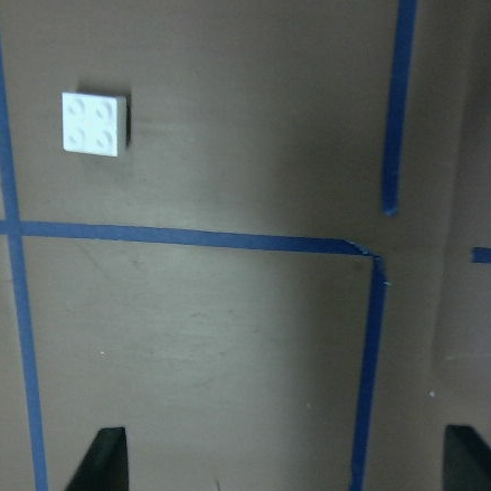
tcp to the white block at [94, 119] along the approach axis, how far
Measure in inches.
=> 6.2 inches
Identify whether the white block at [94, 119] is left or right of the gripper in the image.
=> left
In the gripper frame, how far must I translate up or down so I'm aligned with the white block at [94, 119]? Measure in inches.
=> up: 4.5 inches
